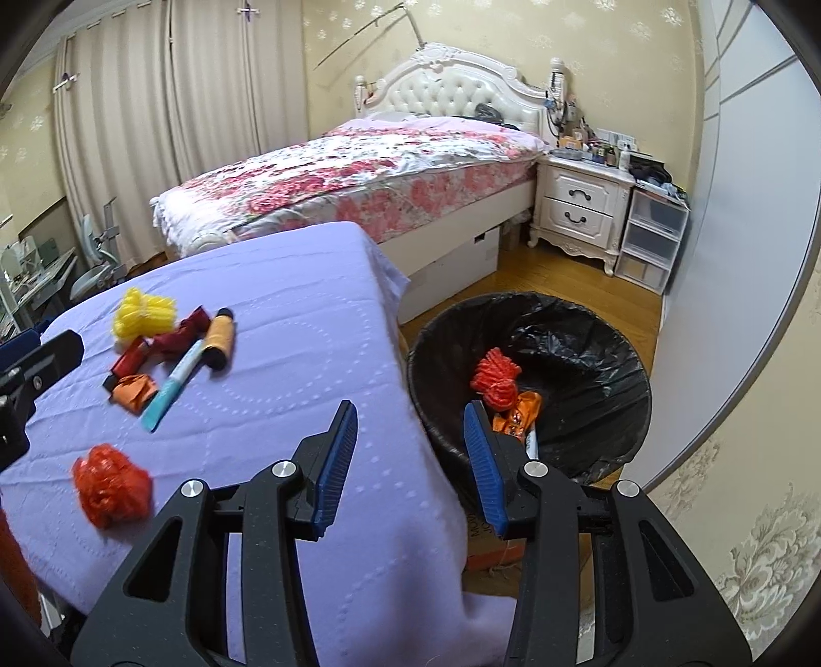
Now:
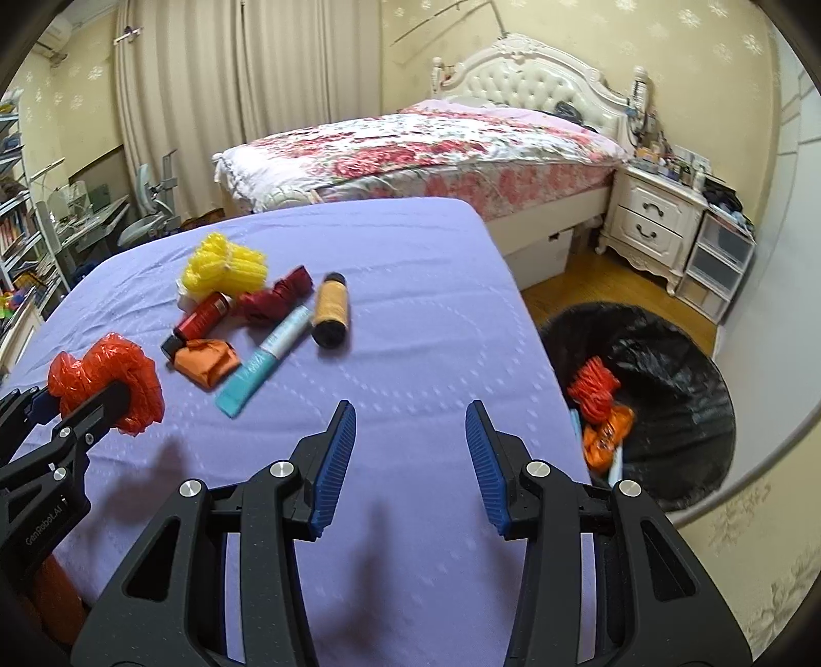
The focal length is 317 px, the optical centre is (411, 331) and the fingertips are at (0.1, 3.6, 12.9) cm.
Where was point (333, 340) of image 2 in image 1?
[219, 363]
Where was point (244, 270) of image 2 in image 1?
[157, 316]
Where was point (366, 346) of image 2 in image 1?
[242, 365]
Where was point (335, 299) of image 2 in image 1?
[218, 330]
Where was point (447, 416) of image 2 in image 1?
[292, 414]
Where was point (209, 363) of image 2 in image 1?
[134, 393]
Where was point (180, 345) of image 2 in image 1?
[116, 382]
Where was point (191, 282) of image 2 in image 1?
[118, 331]
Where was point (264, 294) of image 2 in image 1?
[169, 334]
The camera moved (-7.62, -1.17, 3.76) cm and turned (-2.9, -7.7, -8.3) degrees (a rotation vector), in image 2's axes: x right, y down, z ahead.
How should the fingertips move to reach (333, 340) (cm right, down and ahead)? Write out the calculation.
In image 1: (219, 363)
Lens distortion: too large to triangulate
Depth by eye ≈ 20.4 cm
Right of the camera = (x - centre x) × depth / focal length = (333 - 411) × 20.4 / 317 = -5.0 cm
Down from the camera = (y - centre y) × depth / focal length = (340 - 331) × 20.4 / 317 = 0.6 cm
Offset = (right, down, depth) - fingertips = (-5.0, 0.6, 20.4) - (0.1, 3.6, 12.9) = (-5.1, -3.0, 7.5) cm
If I closed now, would that point be between the fingertips? no
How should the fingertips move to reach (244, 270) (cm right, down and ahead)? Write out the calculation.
In image 1: (157, 316)
Lens distortion: too large to triangulate
Depth by eye ≈ 23.1 cm
Right of the camera ≈ -13.7 cm
Down from the camera ≈ -5.0 cm
Offset = (right, down, depth) - fingertips = (-13.7, -5.0, 23.1) - (0.1, 3.6, 12.9) = (-13.8, -8.6, 10.2) cm
If I closed now, would that point be between the fingertips? no
